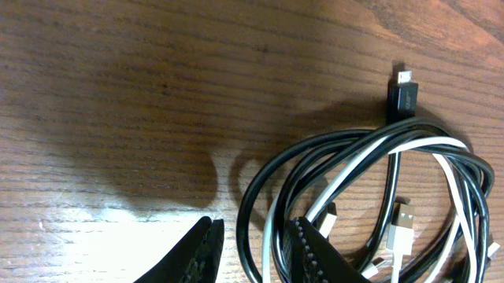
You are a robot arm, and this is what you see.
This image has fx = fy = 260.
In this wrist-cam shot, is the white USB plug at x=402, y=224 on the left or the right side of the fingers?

Should be right.

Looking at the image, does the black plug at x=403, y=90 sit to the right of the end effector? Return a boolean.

true

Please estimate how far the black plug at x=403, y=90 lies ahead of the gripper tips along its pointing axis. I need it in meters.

Around 0.04 meters to go.

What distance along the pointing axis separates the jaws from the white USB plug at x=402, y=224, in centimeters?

Estimated 3 centimeters.

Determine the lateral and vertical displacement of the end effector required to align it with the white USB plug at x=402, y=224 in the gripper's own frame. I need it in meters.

Move 0.08 meters to the right and 0.03 meters down.

